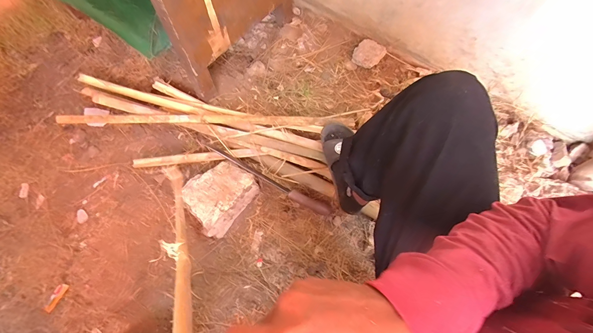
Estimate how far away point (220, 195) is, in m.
0.775
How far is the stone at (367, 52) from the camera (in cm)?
98.2
